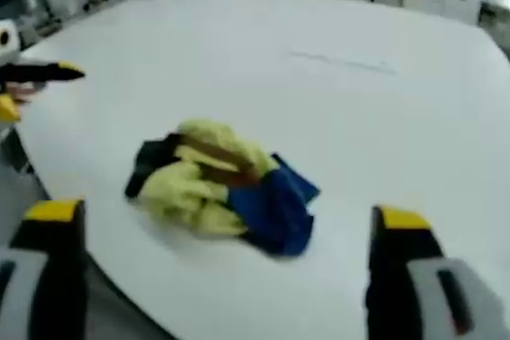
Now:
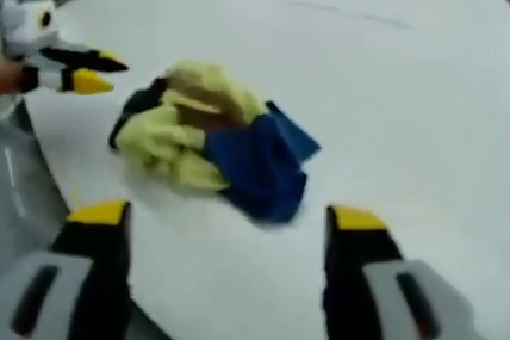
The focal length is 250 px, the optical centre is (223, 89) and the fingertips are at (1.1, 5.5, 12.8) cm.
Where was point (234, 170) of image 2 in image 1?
[253, 217]
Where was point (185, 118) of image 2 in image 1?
[206, 175]
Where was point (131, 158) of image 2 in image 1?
[153, 208]
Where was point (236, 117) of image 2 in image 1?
[251, 173]
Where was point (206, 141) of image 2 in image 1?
[229, 195]
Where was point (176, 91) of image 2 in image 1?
[192, 147]
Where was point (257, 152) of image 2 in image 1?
[272, 201]
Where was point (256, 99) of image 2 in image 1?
[264, 154]
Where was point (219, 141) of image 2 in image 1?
[240, 194]
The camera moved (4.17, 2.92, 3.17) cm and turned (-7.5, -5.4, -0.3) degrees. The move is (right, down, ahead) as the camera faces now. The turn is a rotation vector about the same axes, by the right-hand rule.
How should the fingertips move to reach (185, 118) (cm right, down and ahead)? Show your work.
Match in image 1: (206, 175)
Lens distortion: small
Corrected for the turn = (206, 175) rotated by (7.5, 5.4, 0.3) degrees = (229, 140)
Shift in x = 229 − 185 = 44 px
Pixels from centre = 229 − 223 = 6 px
Depth = (focal length × move right − pixels from centre × move ahead) / shift = (250 × 4.17 − 6 × 3.17) / 44 = (1042.5 − 19.02) / 44 = 1023.48 / 44 = 23.3 cm
Right of the camera = (x − centre x) × depth / focal length = (185 − 223) × 23.3 / 250 = -3.5 cm
Down from the camera = (y − centre y) × depth / focal length = (118 − 89) × 23.3 / 250 = 2.7 cm
Offset = (right, down, depth) − fingertips = (-3.5, 2.7, 23.3) − (1.1, 5.5, 12.8) = (-4.6, -2.8, 10.5) cm
Between the fingers? no
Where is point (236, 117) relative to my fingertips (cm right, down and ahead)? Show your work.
Match in image 1: (251, 173)
Lens distortion: small
Corrected for the turn = (251, 173) rotated by (7.5, 5.4, 0.3) degrees = (273, 139)
Shift in x = 273 − 236 = 37 px
Pixels from centre = 273 − 223 = 50 px
Depth = (focal length × move right − pixels from centre × move ahead) / shift = (250 × 4.17 − 50 × 3.17) / 37 = (1042.5 − 158.5) / 37 = 884 / 37 = 23.9 cm
Right of the camera = (x − centre x) × depth / focal length = (236 − 223) × 23.9 / 250 = 1.2 cm
Down from the camera = (y − centre y) × depth / focal length = (117 − 89) × 23.9 / 250 = 2.7 cm
Offset = (right, down, depth) − fingertips = (1.2, 2.7, 23.9) − (1.1, 5.5, 12.8) = (0.1, -2.8, 11.1) cm
Between the fingers? no
